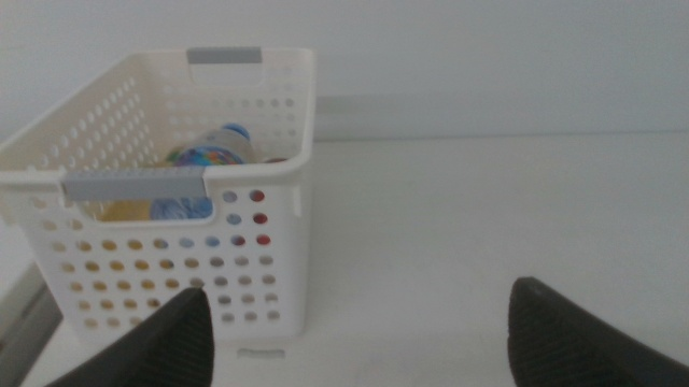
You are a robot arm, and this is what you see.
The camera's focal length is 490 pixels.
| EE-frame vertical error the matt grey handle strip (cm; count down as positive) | -1.9 |
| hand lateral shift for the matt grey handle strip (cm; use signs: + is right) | -12.0 |
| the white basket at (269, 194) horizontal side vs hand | left |
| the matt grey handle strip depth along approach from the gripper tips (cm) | 39.6 |
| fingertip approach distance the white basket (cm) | 14.7 |
